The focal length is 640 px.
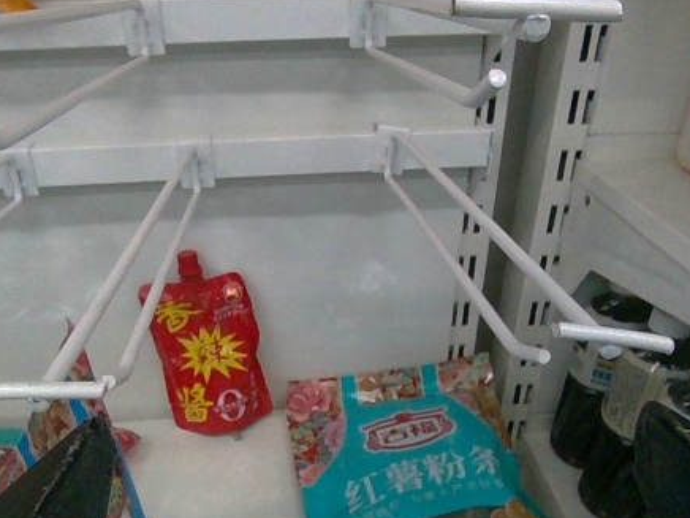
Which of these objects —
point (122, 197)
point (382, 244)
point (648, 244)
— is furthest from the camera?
point (382, 244)

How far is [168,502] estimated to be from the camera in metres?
0.507

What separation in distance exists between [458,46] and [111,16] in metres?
0.246

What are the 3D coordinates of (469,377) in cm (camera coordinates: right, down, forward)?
(11.8, 11.4, 60.9)

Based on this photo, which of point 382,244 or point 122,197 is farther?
point 382,244

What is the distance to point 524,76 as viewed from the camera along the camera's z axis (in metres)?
0.548

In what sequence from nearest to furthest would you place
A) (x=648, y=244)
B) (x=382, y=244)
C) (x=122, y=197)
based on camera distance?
1. (x=648, y=244)
2. (x=122, y=197)
3. (x=382, y=244)

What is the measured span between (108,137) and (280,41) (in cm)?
14.4

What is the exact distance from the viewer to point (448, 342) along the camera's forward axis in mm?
623

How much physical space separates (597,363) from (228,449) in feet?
1.113

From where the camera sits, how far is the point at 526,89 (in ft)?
1.818

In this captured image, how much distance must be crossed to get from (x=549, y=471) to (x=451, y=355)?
0.494ft

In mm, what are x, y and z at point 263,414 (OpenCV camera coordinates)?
(-78, 148, 594)

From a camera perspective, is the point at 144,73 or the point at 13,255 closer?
the point at 144,73

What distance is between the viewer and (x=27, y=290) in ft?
1.722

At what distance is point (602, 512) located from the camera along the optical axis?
0.562 metres

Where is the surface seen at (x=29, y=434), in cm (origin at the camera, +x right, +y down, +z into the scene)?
(-13.8, 7.7, 26.7)

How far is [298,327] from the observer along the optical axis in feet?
1.910

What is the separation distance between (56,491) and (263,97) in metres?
0.428

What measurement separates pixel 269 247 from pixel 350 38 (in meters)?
0.184

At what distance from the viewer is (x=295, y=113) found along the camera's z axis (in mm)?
486

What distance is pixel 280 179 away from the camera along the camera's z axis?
51.4 centimetres

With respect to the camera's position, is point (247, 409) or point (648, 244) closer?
point (648, 244)
